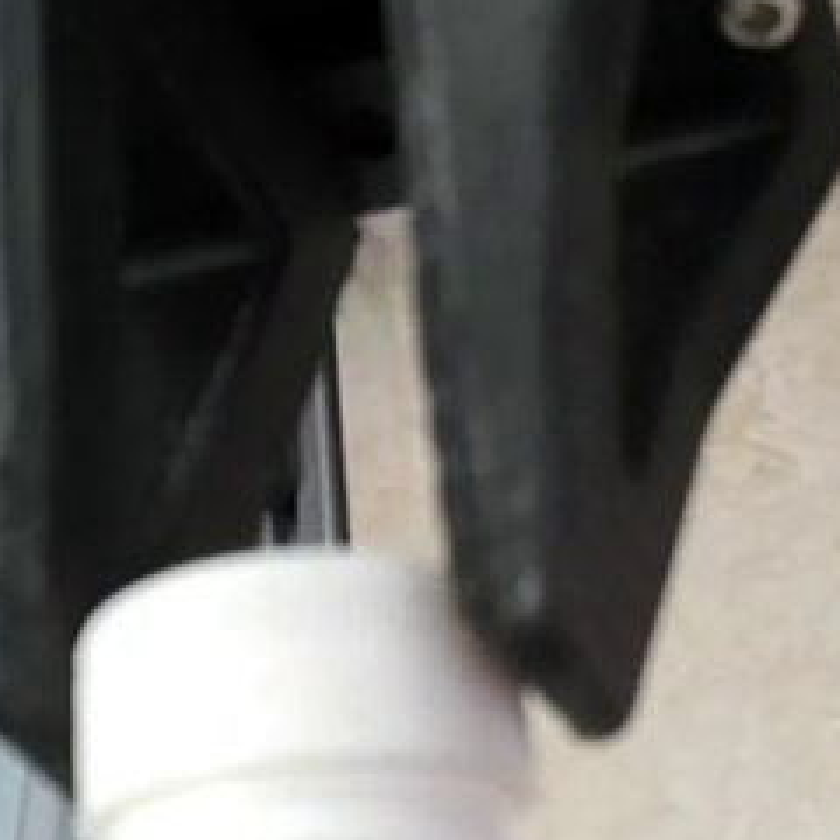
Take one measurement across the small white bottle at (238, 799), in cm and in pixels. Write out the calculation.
Physical span: about 2.3 cm
Edge pixels: (82, 799), (523, 799)
Span in the image = 523 - 82 = 441 px
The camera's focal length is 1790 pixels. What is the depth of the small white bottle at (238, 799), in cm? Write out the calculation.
Depth = focal length * physical span / span in the image = 1790 * 2.3 / 441 = 9.3 cm
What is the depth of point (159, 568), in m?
0.112
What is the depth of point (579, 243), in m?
0.100
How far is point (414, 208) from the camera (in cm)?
10.0
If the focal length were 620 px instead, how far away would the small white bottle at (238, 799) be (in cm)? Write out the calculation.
Depth = focal length * physical span / span in the image = 620 * 2.3 / 441 = 3.2 cm
